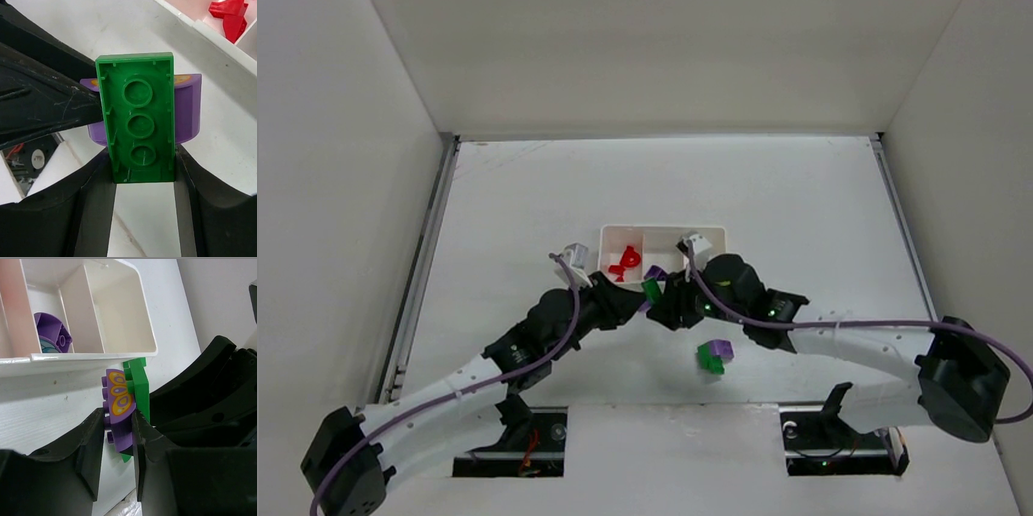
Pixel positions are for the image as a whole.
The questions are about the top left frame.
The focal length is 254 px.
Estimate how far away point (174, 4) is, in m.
0.23
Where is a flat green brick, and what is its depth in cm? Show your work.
Pixel: (141, 115)
Edges: (103, 120), (174, 117)
Size in the image = √((174 - 103)² + (120 - 117)²) = 71 px
Actual size ≈ 3.2 cm
Depth = focal length · actual size / size in the image = 254 · 3.2 / 71 = 11.4 cm
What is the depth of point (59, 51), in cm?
13.4
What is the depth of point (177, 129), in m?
0.13
